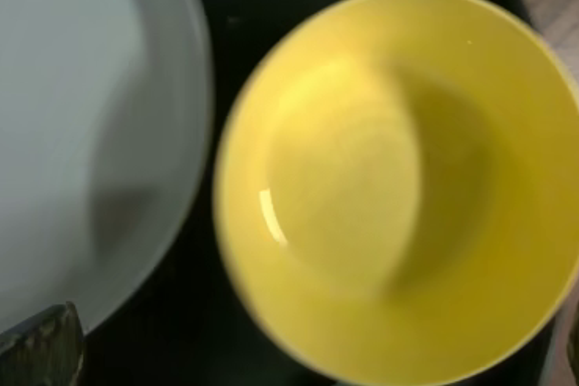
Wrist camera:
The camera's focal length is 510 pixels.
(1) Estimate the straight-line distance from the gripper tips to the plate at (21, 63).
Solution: 14.2 centimeters.
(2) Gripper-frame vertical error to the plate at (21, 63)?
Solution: Go 2.3 centimeters up.
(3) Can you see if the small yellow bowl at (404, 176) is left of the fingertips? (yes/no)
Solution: No
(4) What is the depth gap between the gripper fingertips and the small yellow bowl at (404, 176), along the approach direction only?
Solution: 10.3 centimeters more.
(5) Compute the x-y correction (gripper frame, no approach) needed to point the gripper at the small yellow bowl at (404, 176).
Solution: It's 2.9 centimeters right and 2.5 centimeters down.
